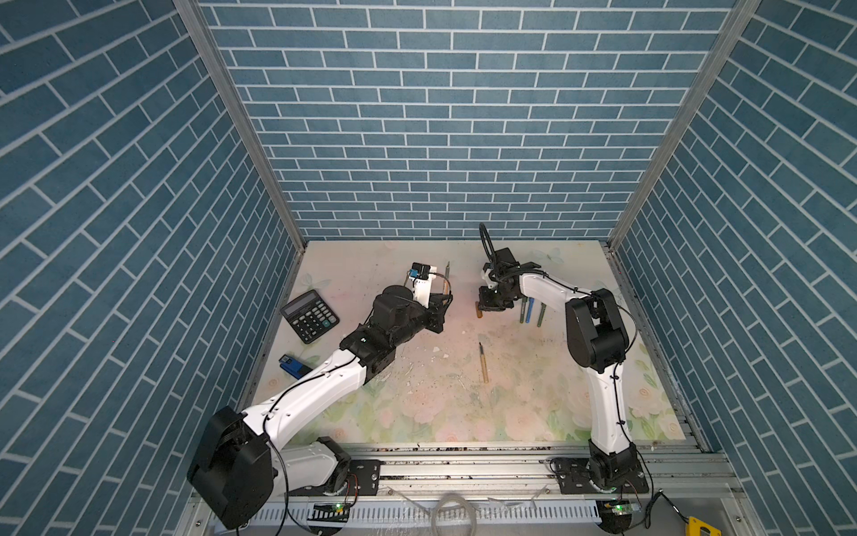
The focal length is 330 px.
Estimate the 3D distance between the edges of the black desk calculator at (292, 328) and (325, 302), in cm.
12.1
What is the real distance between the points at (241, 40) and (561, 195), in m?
0.978
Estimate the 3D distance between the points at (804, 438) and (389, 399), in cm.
86.1
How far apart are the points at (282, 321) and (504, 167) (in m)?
0.837
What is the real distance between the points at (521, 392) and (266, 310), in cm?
81.5
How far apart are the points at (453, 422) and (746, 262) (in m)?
0.769
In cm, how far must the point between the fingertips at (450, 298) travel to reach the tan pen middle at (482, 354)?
26.4
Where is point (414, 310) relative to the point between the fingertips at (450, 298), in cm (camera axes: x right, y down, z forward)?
-7.4, 1.7, -9.9
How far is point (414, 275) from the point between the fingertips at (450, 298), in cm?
14.5
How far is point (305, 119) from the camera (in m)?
0.917
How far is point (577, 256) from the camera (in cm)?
122.5
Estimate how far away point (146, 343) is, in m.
0.616
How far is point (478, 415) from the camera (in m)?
0.847
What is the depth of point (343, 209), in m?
1.153
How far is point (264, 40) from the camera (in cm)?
77.0
